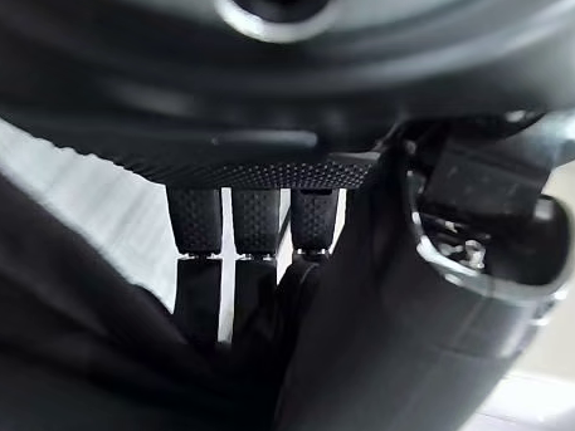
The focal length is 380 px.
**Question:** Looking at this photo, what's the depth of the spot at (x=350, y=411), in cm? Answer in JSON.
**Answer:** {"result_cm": 7.7}

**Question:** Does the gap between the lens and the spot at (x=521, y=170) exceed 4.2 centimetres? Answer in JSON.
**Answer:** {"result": true}

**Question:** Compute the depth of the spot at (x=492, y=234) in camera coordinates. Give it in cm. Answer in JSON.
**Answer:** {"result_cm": 7.1}

